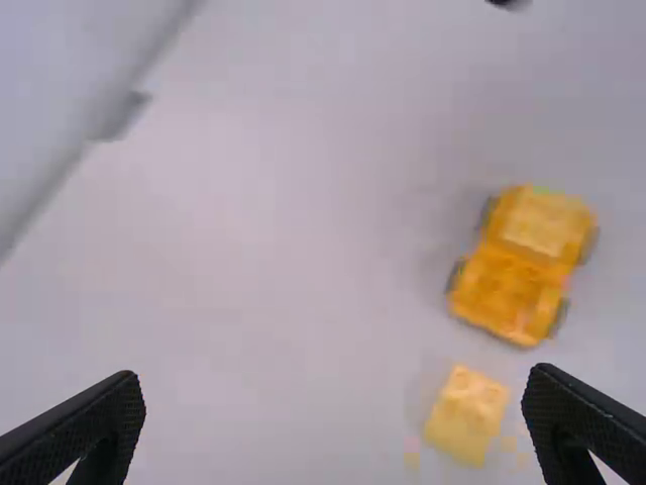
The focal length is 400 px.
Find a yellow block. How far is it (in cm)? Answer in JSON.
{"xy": [467, 415], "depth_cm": 21.2}
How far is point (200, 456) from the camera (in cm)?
26.0
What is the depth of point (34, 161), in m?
0.40
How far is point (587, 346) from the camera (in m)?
0.23
